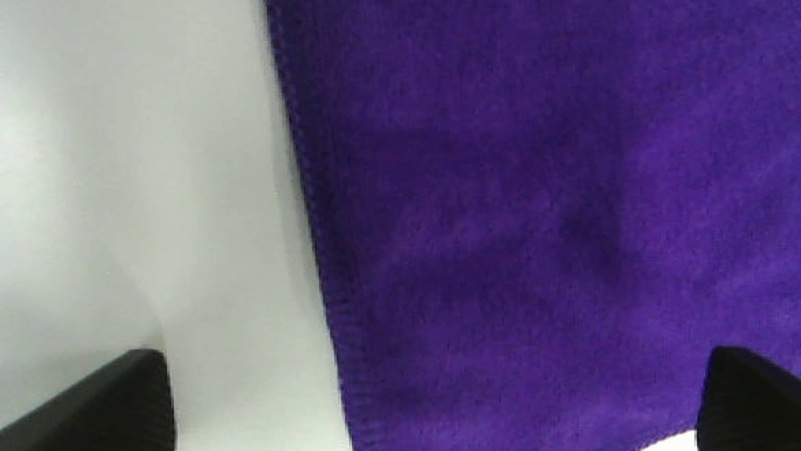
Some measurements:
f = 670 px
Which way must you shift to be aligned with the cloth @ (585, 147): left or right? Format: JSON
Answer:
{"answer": "right"}
